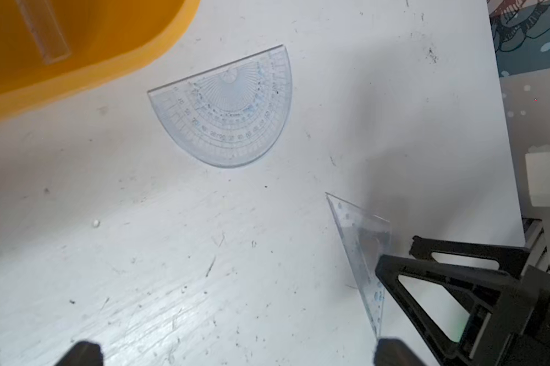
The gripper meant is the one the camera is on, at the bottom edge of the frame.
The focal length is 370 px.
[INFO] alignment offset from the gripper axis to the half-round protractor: Left 1 cm, up 1 cm
